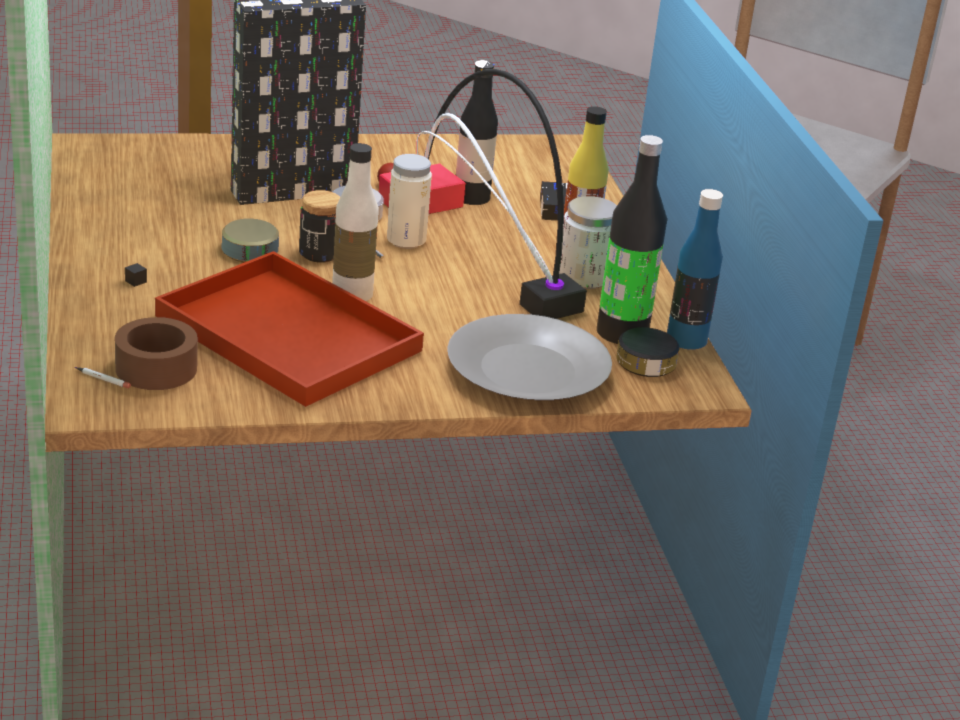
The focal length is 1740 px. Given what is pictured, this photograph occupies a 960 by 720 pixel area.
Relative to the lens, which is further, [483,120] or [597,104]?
[597,104]

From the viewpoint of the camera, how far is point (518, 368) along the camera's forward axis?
2384 mm

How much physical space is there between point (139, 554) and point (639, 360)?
102.0cm

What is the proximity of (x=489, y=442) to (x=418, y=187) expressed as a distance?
0.835 meters

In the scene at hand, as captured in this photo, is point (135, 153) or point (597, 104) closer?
point (135, 153)

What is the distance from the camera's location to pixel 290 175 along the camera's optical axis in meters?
2.751

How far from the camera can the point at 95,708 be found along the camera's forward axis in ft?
8.567

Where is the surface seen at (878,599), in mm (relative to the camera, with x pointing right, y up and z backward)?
(691, -415, -3013)

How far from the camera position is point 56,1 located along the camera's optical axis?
16.836ft

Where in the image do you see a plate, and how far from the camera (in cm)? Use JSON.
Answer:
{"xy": [529, 356], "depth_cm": 241.4}

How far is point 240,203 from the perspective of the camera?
2.741 metres

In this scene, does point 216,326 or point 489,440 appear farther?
point 489,440

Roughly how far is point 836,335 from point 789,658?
744 mm

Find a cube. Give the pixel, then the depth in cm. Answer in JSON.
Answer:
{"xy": [135, 274], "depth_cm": 248.1}

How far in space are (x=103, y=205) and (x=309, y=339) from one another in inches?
19.91

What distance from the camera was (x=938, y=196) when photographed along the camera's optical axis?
4.496m

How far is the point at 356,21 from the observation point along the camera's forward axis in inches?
104.71

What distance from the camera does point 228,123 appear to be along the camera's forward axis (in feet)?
14.731

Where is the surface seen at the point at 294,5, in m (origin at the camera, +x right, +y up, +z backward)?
(-0.280, 0.534, -2.618)
